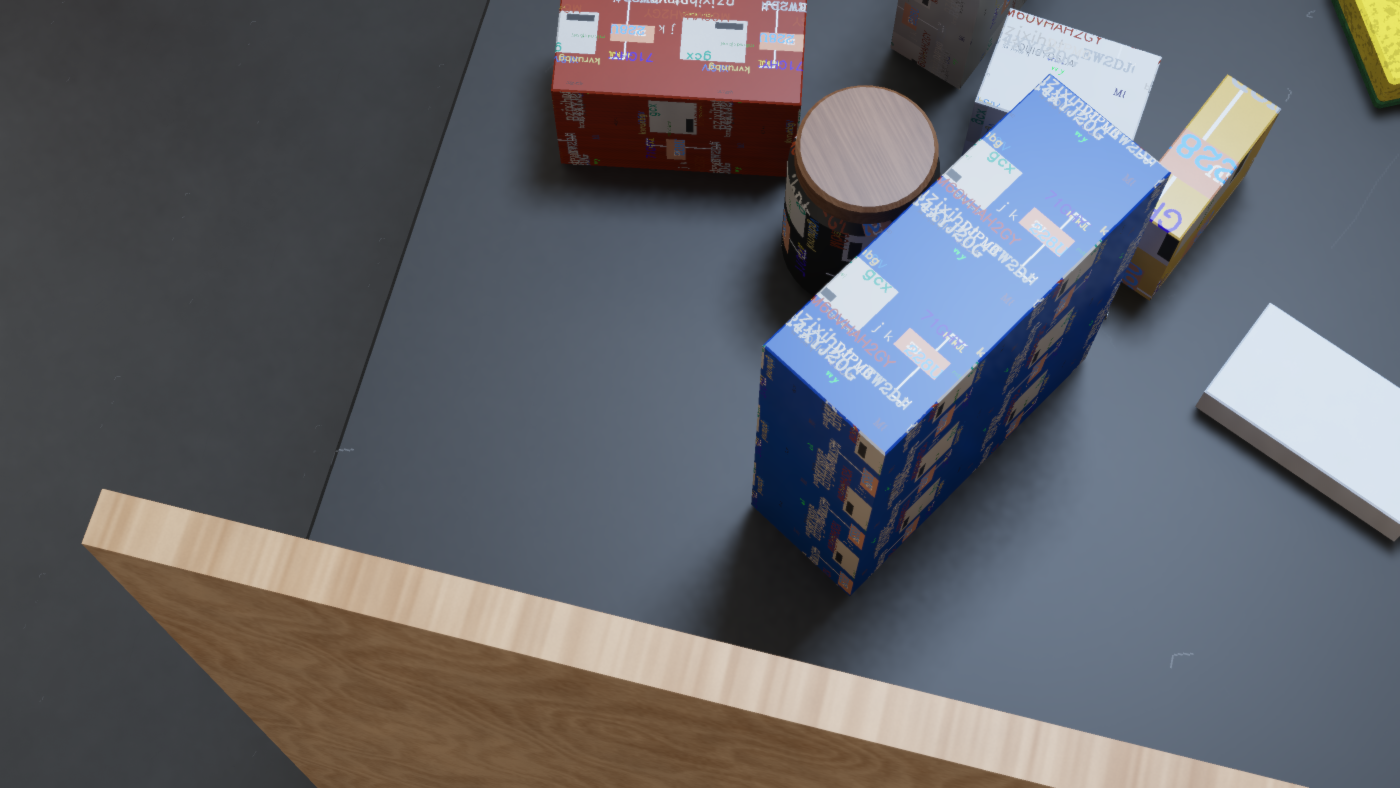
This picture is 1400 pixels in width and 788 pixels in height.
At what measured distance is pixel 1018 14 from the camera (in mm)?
947

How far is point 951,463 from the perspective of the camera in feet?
2.869

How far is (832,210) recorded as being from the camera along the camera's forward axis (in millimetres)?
885

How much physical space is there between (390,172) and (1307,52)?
1.044 meters

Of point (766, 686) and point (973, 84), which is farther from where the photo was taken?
point (973, 84)

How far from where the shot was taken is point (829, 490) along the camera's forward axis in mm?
827

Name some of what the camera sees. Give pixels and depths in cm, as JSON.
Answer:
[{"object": "box", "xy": [947, 331], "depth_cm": 76.0}]

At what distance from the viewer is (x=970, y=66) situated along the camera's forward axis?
1.004 metres

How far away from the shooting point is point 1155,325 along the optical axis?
0.968m

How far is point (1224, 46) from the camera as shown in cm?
102.2

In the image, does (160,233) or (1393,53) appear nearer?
(1393,53)

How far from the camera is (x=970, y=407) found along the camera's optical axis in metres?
0.811

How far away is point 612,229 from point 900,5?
17.4 centimetres

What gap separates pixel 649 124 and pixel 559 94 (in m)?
0.047

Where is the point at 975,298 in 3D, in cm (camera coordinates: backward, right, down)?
(-76.5, 10.2, -3.5)

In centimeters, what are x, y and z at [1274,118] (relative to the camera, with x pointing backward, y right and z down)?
(-93.3, 26.0, -12.5)

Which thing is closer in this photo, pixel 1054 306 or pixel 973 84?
pixel 1054 306

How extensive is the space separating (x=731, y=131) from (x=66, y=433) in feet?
3.359
